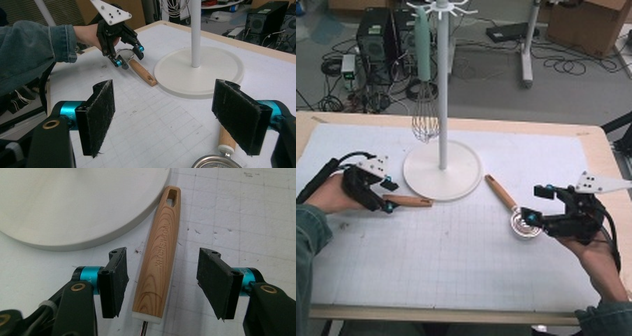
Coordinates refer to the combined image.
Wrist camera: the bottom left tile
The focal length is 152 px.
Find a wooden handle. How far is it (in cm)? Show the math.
Location: (160, 259)
Endpoints: (145, 250), (174, 256)
Span in pixels = sqrt((174 - 145)^2 + (256 - 250)^2) = 30 px
True span: about 2.3 cm
Depth = focal length * true span / span in pixels = 152 * 2.3 / 30 = 11.7 cm
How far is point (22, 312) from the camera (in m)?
0.124
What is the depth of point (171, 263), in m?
0.116
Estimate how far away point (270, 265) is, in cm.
12.8
